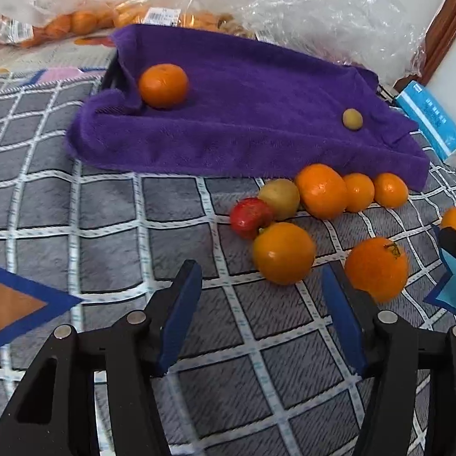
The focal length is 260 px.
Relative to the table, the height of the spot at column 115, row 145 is 2.1 cm.
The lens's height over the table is 12.4 cm.
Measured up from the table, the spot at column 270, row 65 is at 2.0 cm.
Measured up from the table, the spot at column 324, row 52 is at 5.1 cm.
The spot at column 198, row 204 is 0.0 cm above the table.
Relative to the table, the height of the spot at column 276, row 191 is 1.8 cm.
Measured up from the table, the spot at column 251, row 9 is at 7.8 cm.
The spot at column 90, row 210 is 0.0 cm above the table.
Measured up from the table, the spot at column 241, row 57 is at 2.2 cm.
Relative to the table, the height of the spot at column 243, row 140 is 3.1 cm.
